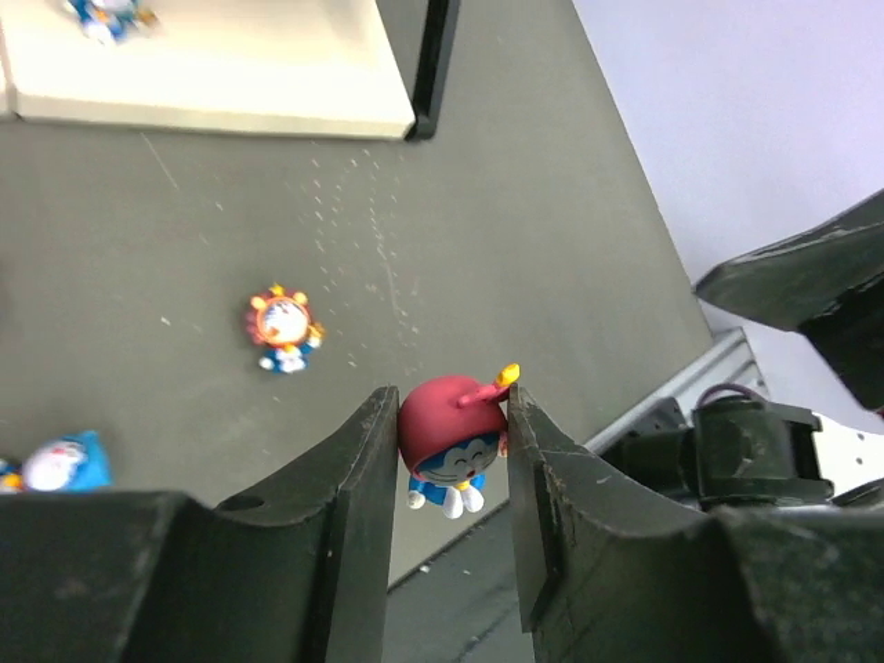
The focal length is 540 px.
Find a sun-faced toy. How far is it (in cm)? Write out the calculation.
Pixel: (281, 323)
Edge pixels: (263, 293), (303, 369)
Apparent span = √((303 − 263)² + (369 − 293)²) = 86 px
Physical span ≈ 4.9 cm
Depth = focal length × physical span ÷ apparent span = 540 × 4.9 ÷ 86 = 30.8 cm
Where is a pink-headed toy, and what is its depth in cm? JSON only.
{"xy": [452, 421], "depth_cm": 13.1}
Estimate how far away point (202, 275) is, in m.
0.306
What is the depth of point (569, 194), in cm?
54.2
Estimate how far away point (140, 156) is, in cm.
30.1
